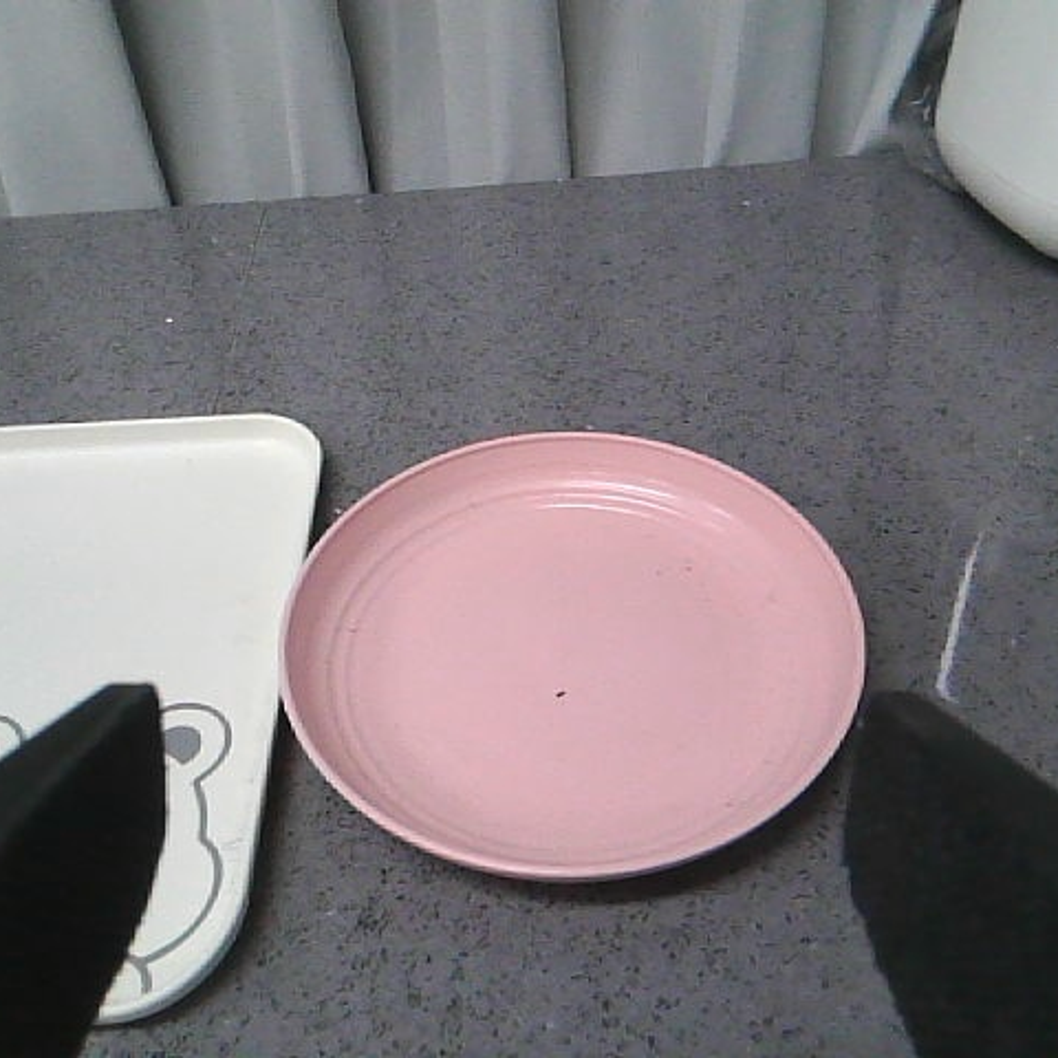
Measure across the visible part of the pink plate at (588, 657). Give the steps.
Physical size ≈ 19.0 cm
Opposite edges: (283, 657), (862, 657)
Size in pixels = 862 − 283 = 579 px
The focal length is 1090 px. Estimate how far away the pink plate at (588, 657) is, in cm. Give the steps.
Distance from the camera = focal length × physical size ÷ size in pixels = 1090 × 19.0 ÷ 579 = 35.8 cm
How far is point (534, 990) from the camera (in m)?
0.304
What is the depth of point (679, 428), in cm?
49.4
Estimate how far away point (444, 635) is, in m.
0.396
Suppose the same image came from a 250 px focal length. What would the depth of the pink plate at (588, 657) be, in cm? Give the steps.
Distance from the camera = focal length × physical size ÷ size in pixels = 250 × 19.0 ÷ 579 = 8.2 cm
